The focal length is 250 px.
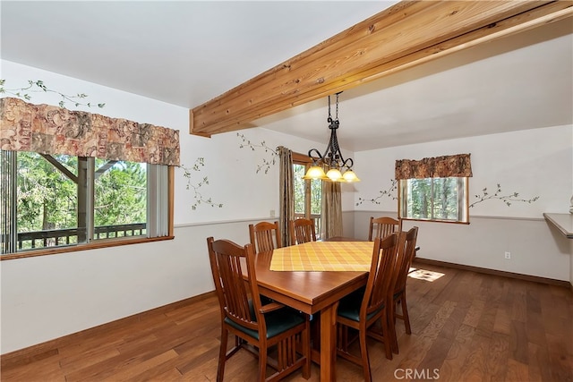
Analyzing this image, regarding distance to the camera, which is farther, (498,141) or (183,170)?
(498,141)

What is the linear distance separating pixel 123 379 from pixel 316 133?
3772 millimetres

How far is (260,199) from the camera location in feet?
12.8

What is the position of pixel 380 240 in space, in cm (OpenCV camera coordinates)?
(61, 32, 159)

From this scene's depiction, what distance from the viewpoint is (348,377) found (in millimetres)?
1814

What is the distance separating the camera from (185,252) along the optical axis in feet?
10.0

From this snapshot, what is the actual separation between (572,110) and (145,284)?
5.41 metres

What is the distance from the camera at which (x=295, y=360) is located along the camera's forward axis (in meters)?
1.79

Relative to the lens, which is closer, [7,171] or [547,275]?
[7,171]

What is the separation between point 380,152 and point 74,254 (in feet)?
17.5

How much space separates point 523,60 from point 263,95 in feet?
6.76

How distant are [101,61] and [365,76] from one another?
6.74 ft

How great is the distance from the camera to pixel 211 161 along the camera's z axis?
10.9ft

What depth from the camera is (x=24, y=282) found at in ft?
6.75

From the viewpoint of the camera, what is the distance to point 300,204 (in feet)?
14.9

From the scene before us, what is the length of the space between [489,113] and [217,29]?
3.38 meters

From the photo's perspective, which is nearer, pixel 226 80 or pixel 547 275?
pixel 226 80

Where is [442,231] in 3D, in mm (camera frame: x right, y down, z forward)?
(2915, 752, 4637)

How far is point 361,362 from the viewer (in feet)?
5.77

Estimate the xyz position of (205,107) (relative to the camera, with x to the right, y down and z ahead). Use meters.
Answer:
(-0.94, -0.96, 2.88)

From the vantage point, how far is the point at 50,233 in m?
2.23

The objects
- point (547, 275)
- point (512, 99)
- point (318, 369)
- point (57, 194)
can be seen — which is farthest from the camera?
point (547, 275)

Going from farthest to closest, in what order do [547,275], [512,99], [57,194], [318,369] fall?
[547,275], [512,99], [57,194], [318,369]
